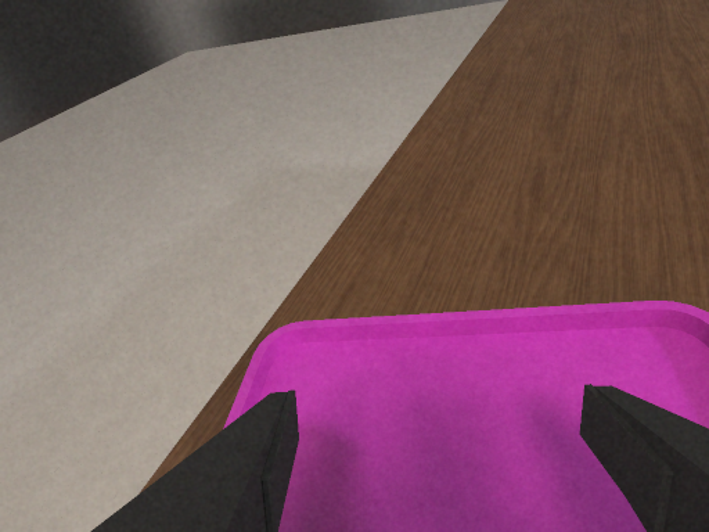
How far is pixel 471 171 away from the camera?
331 mm

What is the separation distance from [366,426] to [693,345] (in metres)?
0.130

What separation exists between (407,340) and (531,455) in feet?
0.237

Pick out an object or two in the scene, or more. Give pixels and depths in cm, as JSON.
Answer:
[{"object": "tray", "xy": [470, 413], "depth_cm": 17.6}]

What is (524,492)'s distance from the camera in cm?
15.0

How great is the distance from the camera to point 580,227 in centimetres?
25.4

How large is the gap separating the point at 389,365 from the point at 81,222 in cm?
229.0

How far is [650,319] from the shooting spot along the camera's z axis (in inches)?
7.35

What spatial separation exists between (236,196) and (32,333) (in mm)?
876

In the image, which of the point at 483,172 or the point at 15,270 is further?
the point at 15,270

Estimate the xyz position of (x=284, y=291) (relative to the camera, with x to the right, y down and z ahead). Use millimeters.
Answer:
(-205, 75, 1352)

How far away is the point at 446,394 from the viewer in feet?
0.609

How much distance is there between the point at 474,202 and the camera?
0.297 meters

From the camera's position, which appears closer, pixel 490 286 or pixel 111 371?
pixel 490 286

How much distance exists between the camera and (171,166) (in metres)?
2.416

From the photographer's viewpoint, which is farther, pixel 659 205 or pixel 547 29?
pixel 547 29

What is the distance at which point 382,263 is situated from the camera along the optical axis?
268mm

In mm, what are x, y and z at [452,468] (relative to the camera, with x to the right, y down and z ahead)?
(34, 71, 161)
